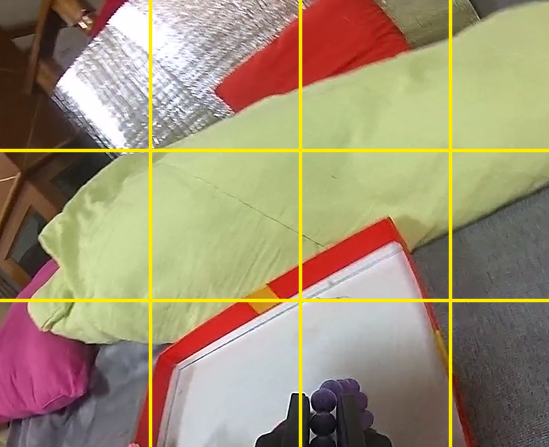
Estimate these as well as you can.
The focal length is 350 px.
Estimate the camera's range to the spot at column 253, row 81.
76.5 centimeters
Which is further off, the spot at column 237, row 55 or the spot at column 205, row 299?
The spot at column 237, row 55
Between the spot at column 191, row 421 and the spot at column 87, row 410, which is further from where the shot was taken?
The spot at column 87, row 410
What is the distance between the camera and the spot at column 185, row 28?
75.9 centimeters
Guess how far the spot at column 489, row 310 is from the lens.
16.6 centimeters
